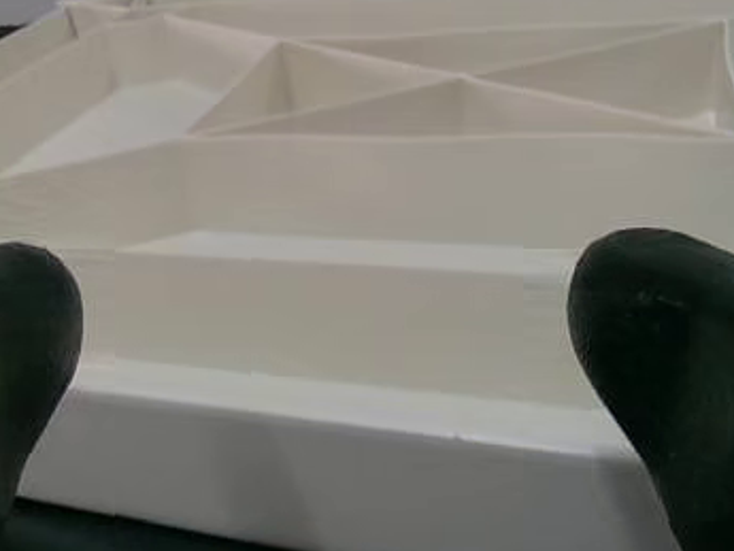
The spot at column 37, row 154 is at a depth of 348 mm.
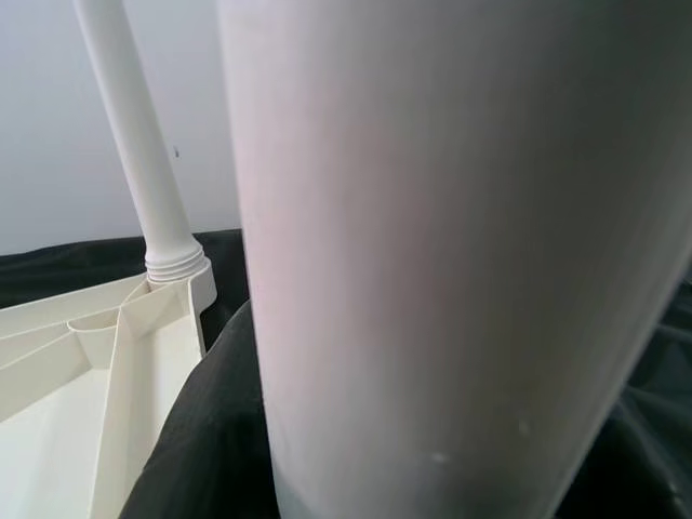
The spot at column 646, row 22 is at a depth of 39 mm.
